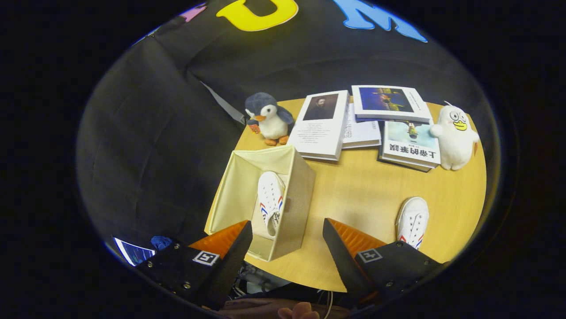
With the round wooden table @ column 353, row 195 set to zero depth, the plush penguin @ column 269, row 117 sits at 7.6cm.
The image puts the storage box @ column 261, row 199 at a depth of 43.5cm.
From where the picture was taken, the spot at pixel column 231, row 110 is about 103.4cm away.
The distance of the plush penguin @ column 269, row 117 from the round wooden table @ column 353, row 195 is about 35.8cm.
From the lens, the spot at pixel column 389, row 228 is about 26.5cm away.
